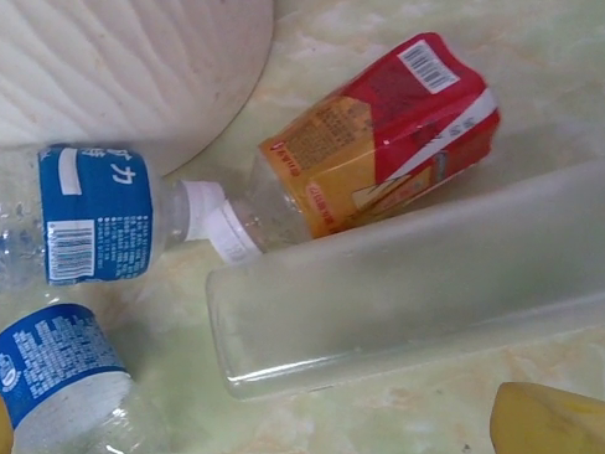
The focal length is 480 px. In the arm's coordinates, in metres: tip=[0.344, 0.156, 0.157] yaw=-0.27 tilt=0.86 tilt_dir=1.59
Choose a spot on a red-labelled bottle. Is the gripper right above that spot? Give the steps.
Red-labelled bottle: at (384, 143)
Spot straight below the gripper: (347, 412)
Error right in the picture ≈ 0.033 m
Error up in the picture ≈ 0.101 m
Picture right, in the arm's axes = (cos(yaw), sin(yaw)) = (cos(-0.27), sin(-0.27)) = (0.964, -0.267)
Picture up, in the arm's axes = (-sin(yaw), cos(yaw)) = (0.267, 0.964)
Move = error right × picture right + error up × picture up = 0.033 × (0.964, -0.267) + 0.101 × (0.267, 0.964) = (0.059, 0.089) m
New position = tip + move = (0.344, 0.156) + (0.059, 0.089) = (0.403, 0.245) m
Length of the move = √(0.059² + 0.089²) = 0.107 m
Lined up (within 0.02 m)? 0.107 ≥ 0.02, so no
